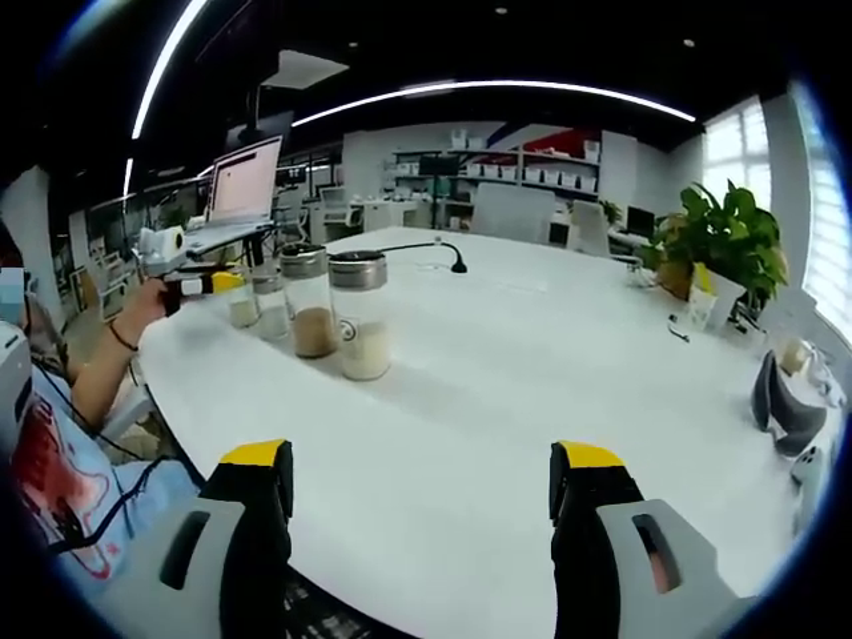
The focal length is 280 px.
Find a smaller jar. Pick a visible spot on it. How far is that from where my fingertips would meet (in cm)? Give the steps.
Where the fingertips would meet: at (446, 432), depth ≈ 12.8 cm
Smaller jar: at (356, 272), depth ≈ 23.7 cm
Forward = object depth − fingertip depth = 23.7 − 12.8 = 10.9 cm
Right of the fingertips ≈ -6.9 cm
Down from the fingertips ≈ -9.5 cm
Straight-line distance = √(forward² + right² + down²) = √(10.9² + (-6.9)² + (-9.5)²) = 16.0 cm
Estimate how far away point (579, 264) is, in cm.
81.2
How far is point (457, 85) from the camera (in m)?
2.835
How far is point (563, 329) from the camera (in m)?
0.399
